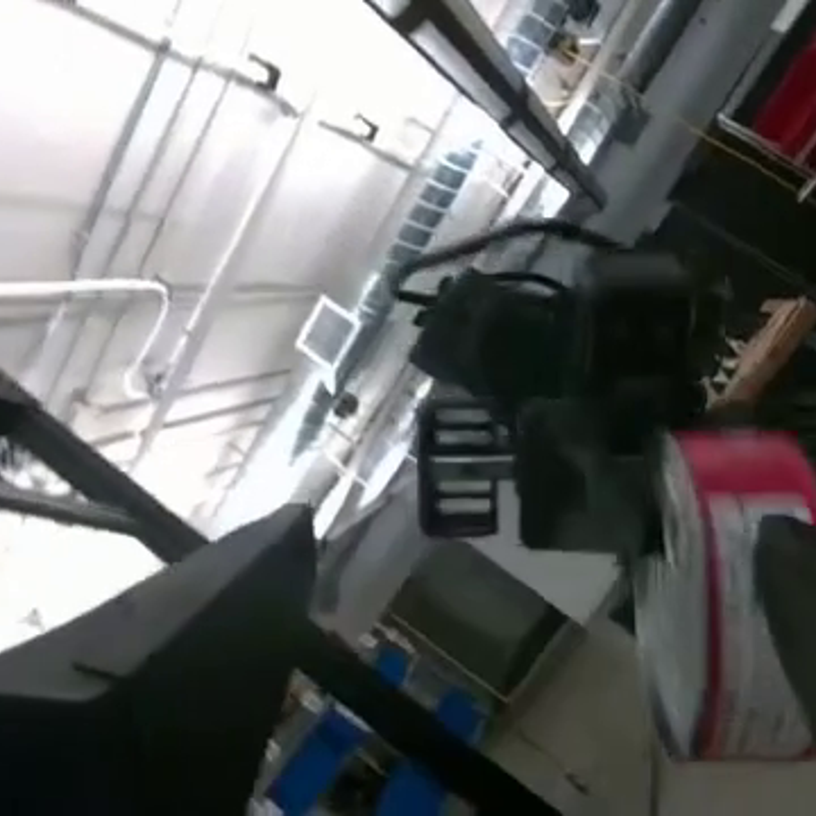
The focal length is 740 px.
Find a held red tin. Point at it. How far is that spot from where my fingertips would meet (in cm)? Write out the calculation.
Where the fingertips would meet: at (545, 537), depth ≈ 10.9 cm
Held red tin: at (735, 590), depth ≈ 16.6 cm
Forward = object depth - fingertip depth = 16.6 - 10.9 = 5.7 cm
Right of the fingertips ≈ 4.9 cm
Down from the fingertips ≈ 2.2 cm
Distance = √(forward² + right² + down²) = √(5.7² + 4.9² + 2.2²) = 7.8 cm
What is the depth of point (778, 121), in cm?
394.9
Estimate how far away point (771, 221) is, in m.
4.036
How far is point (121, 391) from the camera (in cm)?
340.8
